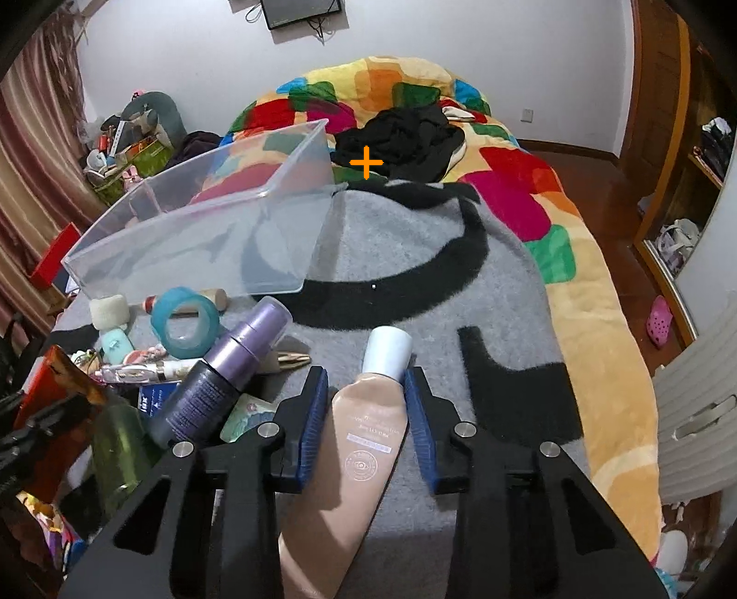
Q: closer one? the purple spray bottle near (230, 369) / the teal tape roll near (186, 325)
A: purple spray bottle
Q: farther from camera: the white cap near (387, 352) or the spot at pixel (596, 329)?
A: spot at pixel (596, 329)
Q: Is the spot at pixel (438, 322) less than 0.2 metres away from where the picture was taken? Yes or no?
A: Yes
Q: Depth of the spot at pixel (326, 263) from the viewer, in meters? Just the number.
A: 0.194
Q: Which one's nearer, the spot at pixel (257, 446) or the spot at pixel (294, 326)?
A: spot at pixel (257, 446)
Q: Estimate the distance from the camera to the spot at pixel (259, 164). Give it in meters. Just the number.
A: 0.257
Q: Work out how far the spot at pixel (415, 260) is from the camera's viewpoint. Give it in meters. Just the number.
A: 0.182
